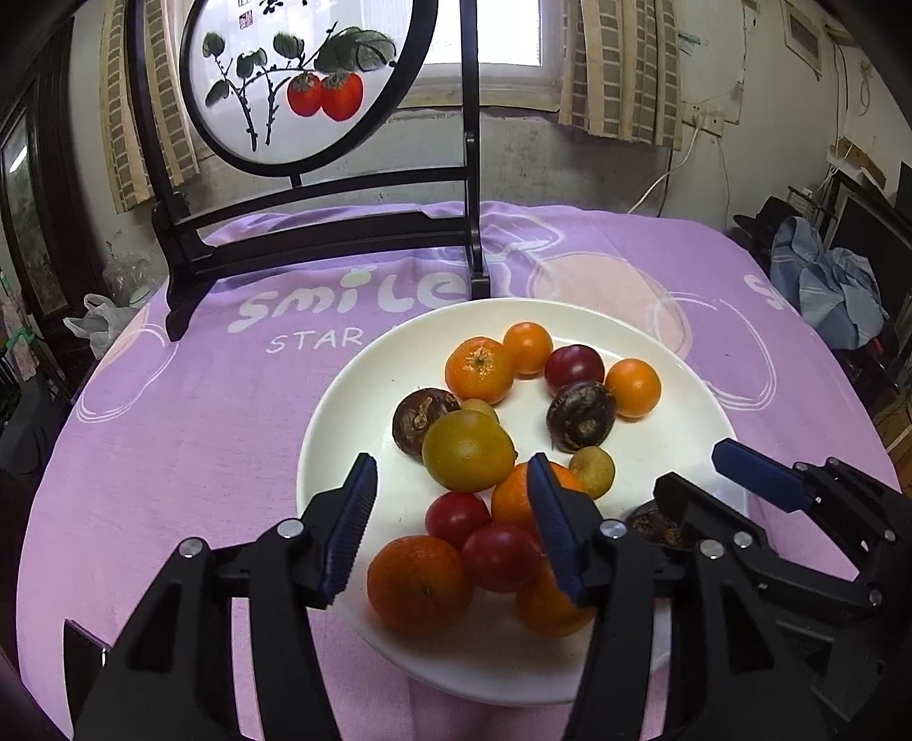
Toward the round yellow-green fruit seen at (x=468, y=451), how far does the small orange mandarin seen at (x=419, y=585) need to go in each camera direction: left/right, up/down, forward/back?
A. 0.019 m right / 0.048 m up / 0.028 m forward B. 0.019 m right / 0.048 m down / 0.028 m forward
A.
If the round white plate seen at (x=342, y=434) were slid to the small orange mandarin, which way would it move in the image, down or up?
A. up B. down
B.
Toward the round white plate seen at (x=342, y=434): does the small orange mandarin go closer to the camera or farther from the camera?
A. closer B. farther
B.
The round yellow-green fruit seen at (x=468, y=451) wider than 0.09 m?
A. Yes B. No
B.
